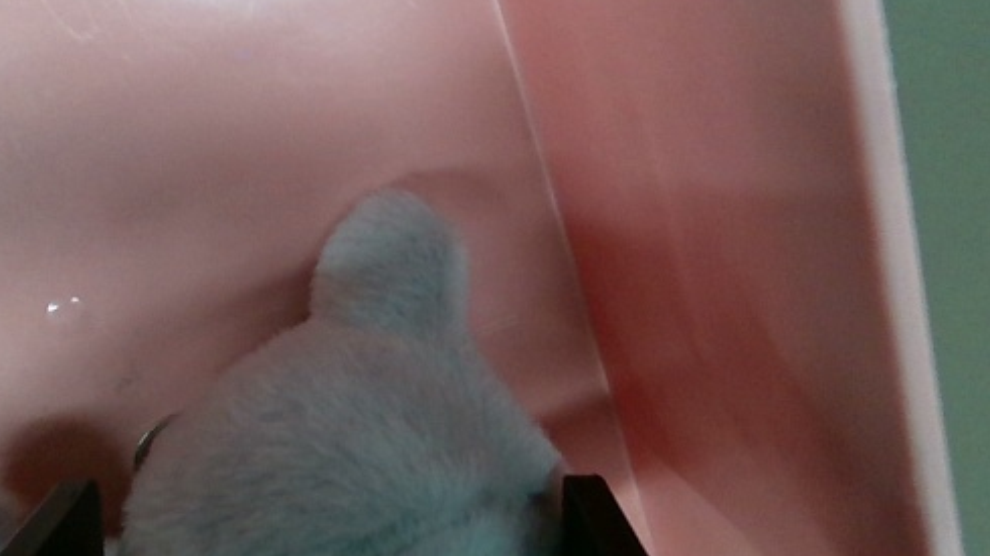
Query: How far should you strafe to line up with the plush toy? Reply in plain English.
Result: To be in line with the plush toy, the fingertips should slide 0.4cm to the right.
